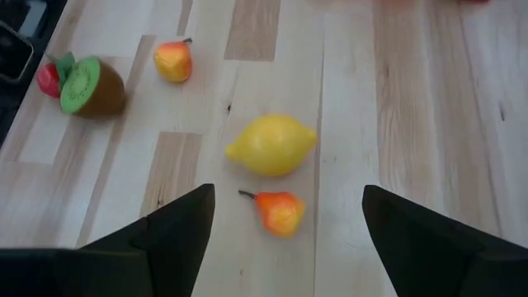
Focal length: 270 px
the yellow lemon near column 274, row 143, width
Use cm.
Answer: 4.5 centimetres
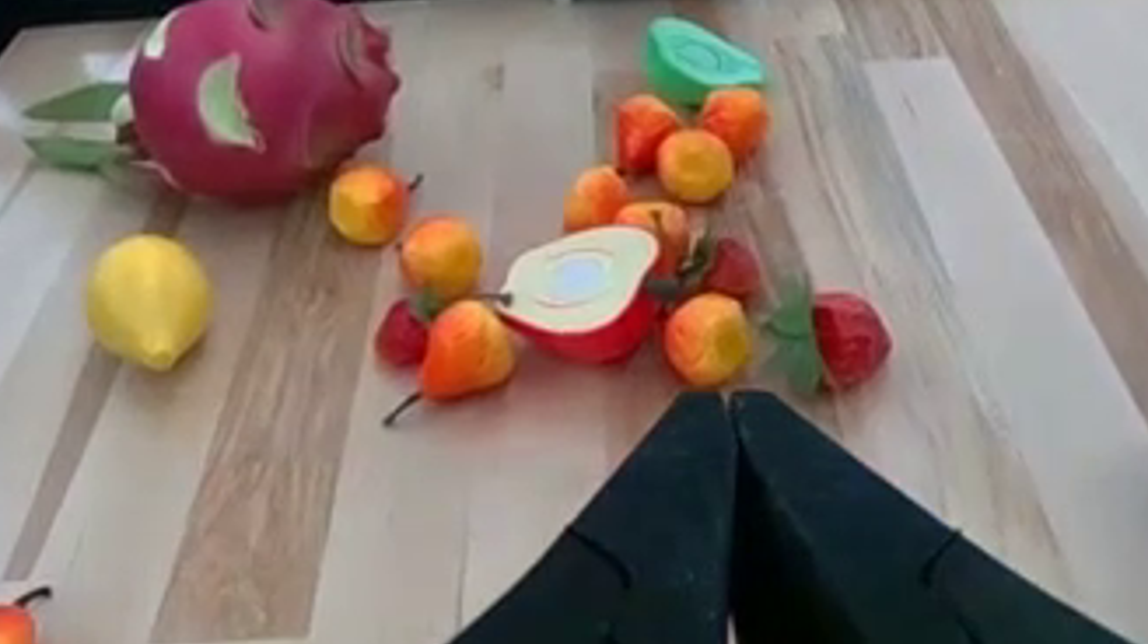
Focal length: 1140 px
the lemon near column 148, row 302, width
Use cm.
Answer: 4.3 centimetres
